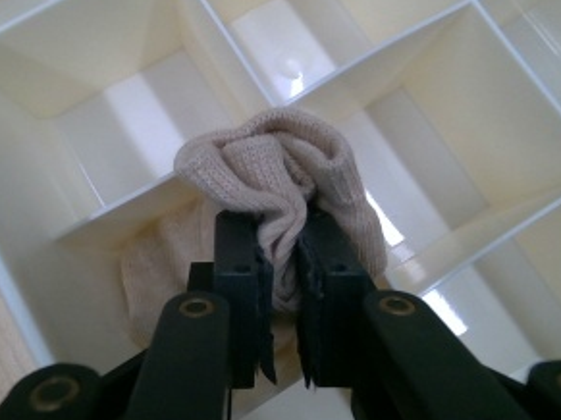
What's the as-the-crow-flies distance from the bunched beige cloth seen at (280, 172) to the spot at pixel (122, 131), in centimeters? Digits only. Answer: 8.8
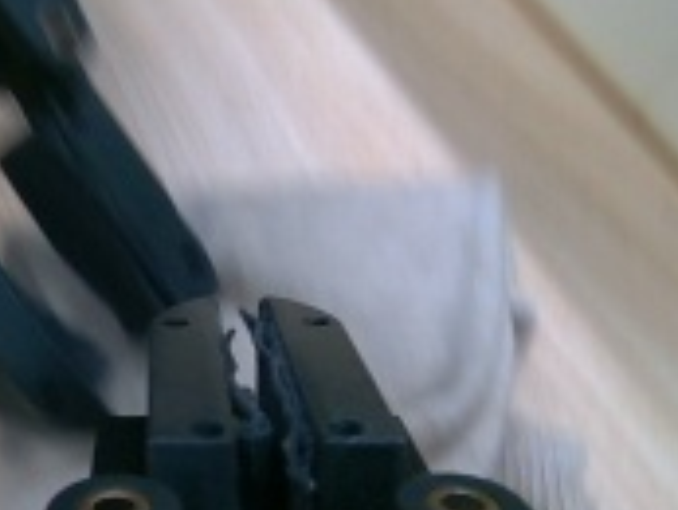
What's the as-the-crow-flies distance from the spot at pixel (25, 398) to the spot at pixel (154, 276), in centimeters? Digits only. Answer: 2.5
